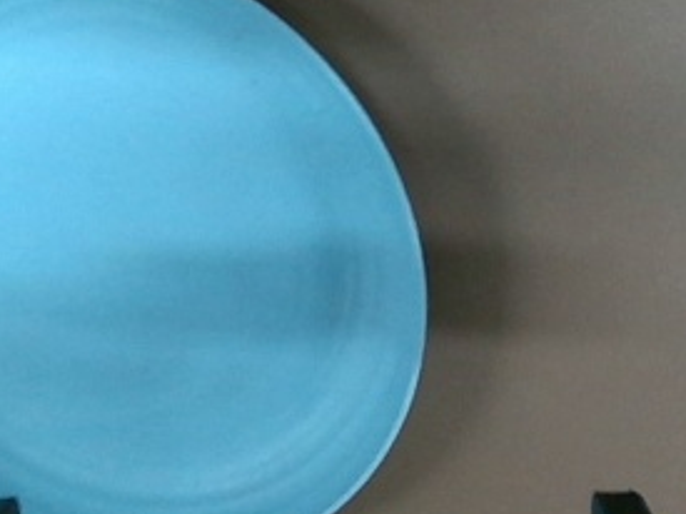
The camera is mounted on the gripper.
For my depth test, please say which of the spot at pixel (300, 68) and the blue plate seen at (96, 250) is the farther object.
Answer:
the blue plate seen at (96, 250)
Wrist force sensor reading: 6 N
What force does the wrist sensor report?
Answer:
6 N
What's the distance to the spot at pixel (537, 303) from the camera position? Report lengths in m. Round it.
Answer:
0.29 metres
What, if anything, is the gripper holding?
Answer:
Nothing
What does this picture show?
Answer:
A blue plate, partly out of frame, sits on a plain brownish-grey surface, with two dark gripper tips just visible at the bottom edge.
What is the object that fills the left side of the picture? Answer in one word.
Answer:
Plate
